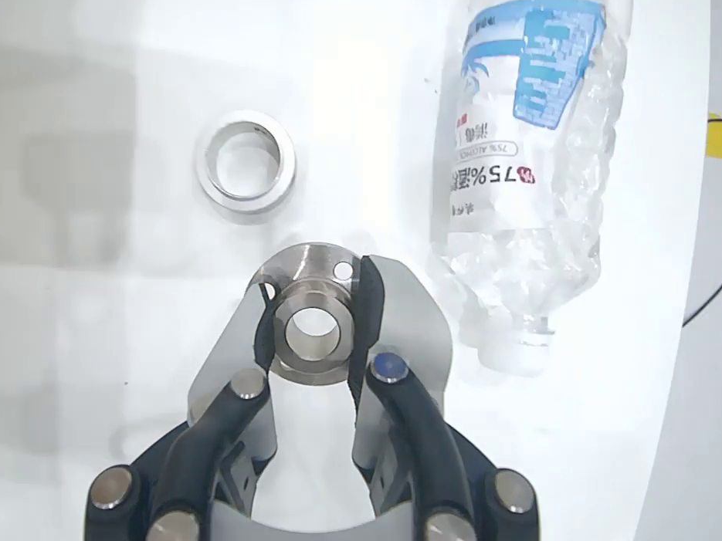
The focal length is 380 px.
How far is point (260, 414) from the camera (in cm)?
8.3
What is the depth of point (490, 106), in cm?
14.3
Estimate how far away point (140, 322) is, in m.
0.201
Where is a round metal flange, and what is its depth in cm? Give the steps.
Position in the image: (309, 276)
Opposite edges: (296, 381), (306, 243)
Size in the image = sqrt((306 - 296)**2 + (381 - 243)**2) = 138 px
Real size ~ 4.7 cm
Distance from the camera = focal length * real size / size in the image = 380 * 4.7 / 138 = 12.9 cm
